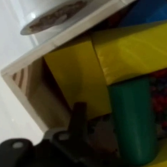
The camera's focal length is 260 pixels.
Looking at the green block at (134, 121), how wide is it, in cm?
2.8
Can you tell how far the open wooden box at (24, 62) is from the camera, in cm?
13.4
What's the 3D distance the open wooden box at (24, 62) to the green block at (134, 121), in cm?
8.2
